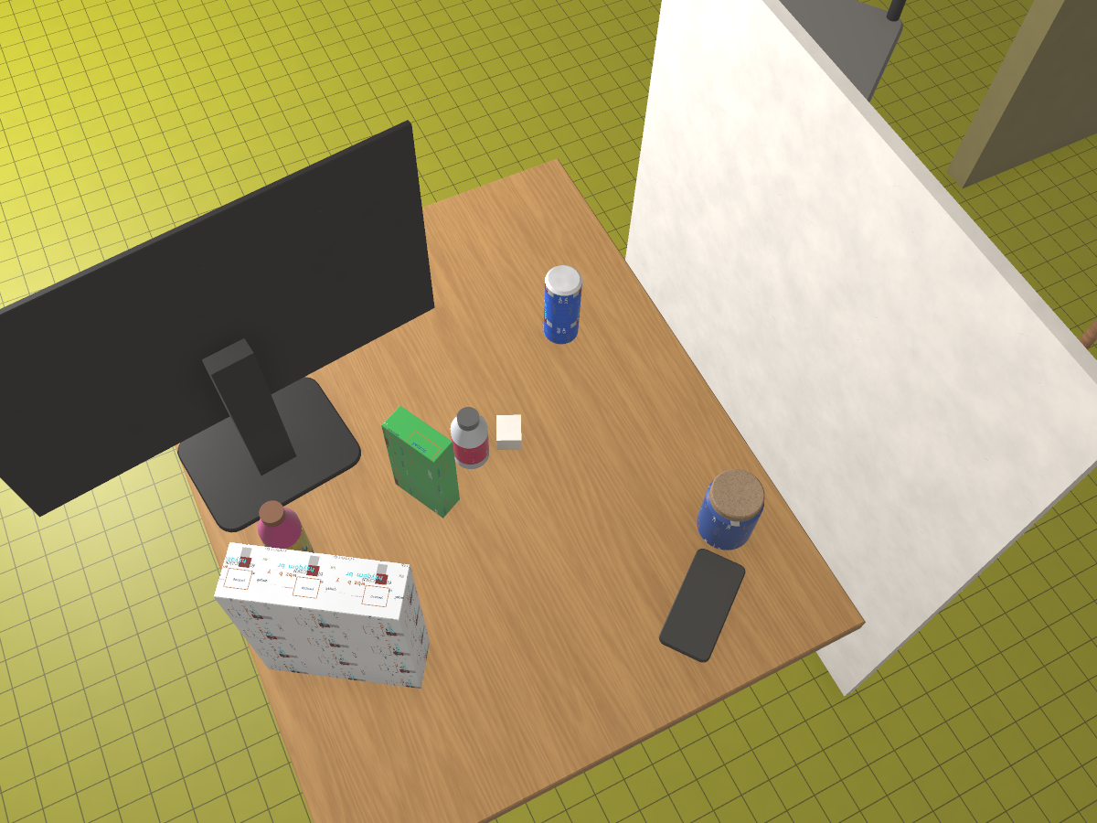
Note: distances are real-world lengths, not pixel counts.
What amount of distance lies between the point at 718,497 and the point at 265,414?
23.37 inches

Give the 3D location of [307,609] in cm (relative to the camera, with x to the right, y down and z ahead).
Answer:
(-25.1, 20.6, 108.9)

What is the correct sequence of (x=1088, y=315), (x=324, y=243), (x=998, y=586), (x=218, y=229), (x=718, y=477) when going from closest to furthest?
(x=218, y=229), (x=324, y=243), (x=718, y=477), (x=998, y=586), (x=1088, y=315)

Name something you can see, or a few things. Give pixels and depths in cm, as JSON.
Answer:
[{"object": "bottle", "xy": [470, 438], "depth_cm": 140.6}, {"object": "can", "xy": [562, 304], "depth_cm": 148.6}]

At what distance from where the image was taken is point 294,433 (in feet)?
4.88

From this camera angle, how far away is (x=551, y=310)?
150.9 centimetres

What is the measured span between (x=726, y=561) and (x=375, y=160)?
0.69m

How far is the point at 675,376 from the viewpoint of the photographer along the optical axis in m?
1.56

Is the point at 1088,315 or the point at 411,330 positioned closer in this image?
the point at 411,330

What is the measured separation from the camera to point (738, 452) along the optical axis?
1499 mm

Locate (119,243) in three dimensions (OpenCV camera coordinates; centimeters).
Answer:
(-102.1, -39.9, 248.3)

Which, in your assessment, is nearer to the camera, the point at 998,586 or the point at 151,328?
the point at 151,328

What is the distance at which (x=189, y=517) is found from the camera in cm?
214.4

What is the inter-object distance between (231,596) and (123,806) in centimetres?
102.4

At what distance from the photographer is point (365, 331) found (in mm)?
1384

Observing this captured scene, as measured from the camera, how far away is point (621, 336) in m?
1.59

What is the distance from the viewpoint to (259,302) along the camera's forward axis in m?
1.21

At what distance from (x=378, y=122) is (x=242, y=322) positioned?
63.22 inches
